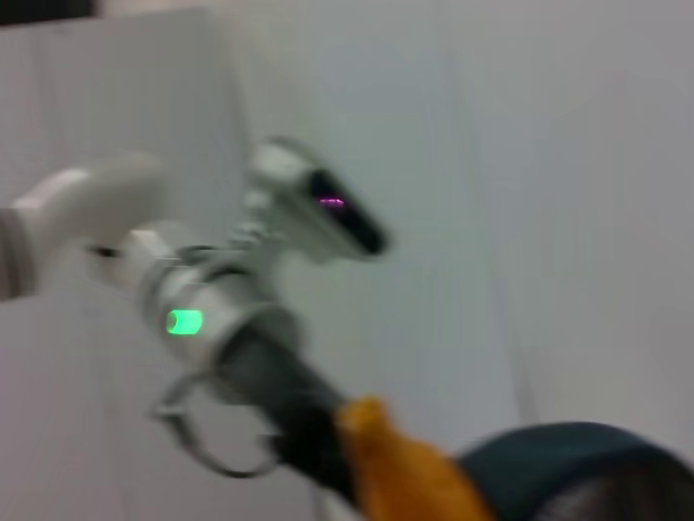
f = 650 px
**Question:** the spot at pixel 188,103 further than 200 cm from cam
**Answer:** No

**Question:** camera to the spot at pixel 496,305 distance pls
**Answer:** I'd say 68.1 cm.

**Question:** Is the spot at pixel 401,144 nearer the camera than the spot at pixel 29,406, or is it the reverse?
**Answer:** That's the spot at pixel 401,144.

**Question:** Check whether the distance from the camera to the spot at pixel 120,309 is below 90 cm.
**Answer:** No

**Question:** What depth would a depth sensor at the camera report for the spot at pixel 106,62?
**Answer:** Maybe 124.5 cm.

